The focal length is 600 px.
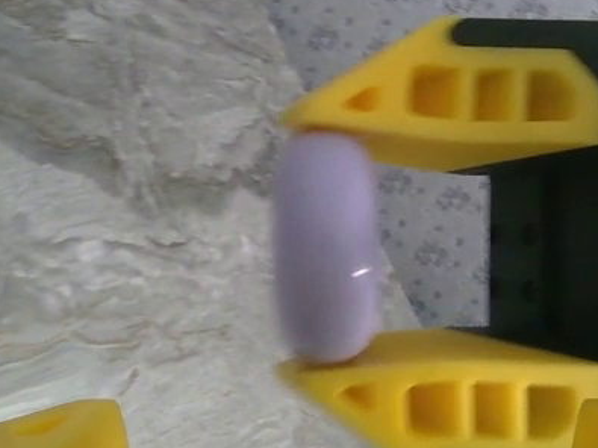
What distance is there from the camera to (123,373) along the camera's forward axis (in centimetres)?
39.5

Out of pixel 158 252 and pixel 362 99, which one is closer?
pixel 362 99

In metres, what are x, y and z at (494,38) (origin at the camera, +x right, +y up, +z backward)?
(0.039, 0.037, -0.116)

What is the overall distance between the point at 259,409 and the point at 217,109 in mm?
297

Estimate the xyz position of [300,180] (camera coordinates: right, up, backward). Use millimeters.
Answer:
(0, 8, -113)

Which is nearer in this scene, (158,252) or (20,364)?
(20,364)

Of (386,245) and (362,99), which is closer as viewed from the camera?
(362,99)

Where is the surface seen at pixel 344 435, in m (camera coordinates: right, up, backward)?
(0.044, -0.200, -0.567)

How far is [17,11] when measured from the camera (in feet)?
1.439

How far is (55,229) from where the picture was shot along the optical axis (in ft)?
1.295

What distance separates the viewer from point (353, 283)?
11.0 centimetres

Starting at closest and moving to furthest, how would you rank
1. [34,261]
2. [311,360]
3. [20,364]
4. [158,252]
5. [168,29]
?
[311,360]
[20,364]
[34,261]
[158,252]
[168,29]

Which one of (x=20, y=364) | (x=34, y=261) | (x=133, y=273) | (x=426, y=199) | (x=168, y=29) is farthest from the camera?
(x=426, y=199)

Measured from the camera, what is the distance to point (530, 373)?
111mm

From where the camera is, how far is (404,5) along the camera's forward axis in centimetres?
77.6

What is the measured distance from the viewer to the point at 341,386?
10.8 centimetres

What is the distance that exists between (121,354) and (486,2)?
1.989 ft

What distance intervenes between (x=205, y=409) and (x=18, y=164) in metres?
0.213

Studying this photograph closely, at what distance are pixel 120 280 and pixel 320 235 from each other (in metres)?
0.339

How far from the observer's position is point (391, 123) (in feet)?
0.387

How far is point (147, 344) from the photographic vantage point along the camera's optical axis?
0.420 meters

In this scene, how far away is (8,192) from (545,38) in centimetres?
34.9
